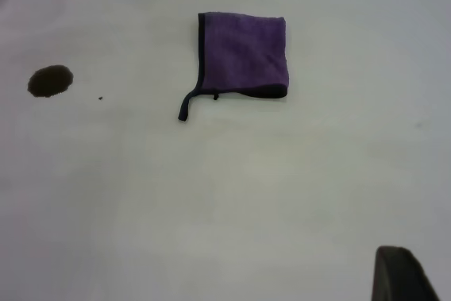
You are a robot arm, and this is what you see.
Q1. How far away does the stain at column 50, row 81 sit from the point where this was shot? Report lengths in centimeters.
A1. 57.4 cm.

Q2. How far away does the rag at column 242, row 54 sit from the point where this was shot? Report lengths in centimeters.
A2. 59.4 cm.

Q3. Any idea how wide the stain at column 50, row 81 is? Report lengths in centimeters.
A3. 5.3 cm.

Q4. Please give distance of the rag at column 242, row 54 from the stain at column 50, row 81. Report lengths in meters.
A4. 0.230 m.

